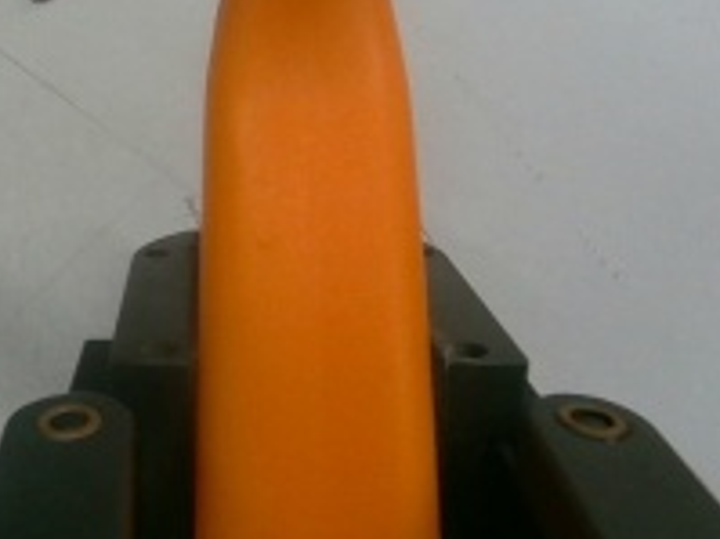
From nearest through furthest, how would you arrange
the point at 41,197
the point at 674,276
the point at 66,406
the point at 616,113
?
the point at 66,406, the point at 41,197, the point at 674,276, the point at 616,113

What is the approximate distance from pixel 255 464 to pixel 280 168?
3.1cm

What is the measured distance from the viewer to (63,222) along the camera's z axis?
0.662ft

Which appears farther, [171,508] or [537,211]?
[537,211]

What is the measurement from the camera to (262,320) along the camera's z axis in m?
0.077

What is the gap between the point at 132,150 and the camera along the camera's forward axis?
0.712ft

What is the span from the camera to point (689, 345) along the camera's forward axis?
0.226m

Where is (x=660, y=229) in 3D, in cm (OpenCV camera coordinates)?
(8.3, -1.2, 24.2)

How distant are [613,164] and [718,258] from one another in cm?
3.8

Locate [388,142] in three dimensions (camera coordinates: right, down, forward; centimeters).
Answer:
(0.3, -1.4, 8.6)

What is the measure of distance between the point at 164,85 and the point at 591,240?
13.1 cm

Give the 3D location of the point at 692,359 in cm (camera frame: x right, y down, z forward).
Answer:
(8.5, 2.3, 22.5)

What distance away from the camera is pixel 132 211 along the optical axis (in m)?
0.208

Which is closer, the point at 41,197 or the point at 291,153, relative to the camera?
the point at 291,153

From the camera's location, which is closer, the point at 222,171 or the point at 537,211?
the point at 222,171

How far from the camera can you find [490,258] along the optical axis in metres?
0.226

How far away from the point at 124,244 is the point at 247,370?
138mm

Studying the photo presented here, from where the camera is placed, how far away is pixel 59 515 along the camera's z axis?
0.057 meters

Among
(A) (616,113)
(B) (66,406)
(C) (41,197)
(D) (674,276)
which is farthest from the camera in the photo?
(A) (616,113)

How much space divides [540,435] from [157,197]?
0.158 m

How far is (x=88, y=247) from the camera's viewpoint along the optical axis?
20.0 cm

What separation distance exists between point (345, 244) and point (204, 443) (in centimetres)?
2.4

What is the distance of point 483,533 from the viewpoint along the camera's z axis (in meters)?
0.083
